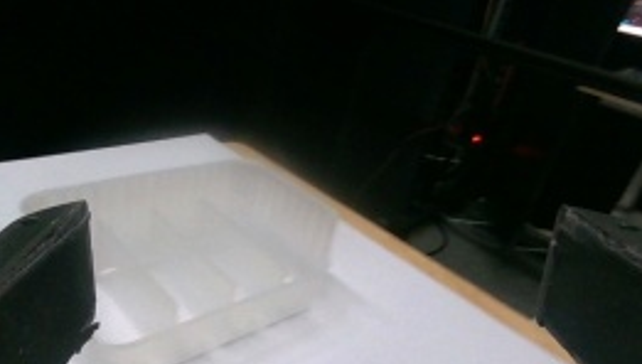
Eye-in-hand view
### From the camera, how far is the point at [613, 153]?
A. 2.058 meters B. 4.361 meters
A

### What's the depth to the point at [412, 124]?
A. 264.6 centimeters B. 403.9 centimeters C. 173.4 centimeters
C

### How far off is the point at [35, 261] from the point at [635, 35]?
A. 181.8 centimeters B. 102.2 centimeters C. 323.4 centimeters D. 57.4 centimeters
A

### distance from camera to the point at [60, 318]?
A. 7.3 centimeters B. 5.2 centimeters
A

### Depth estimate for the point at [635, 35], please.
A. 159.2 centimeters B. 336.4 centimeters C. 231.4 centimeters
A

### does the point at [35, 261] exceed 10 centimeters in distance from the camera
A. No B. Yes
A

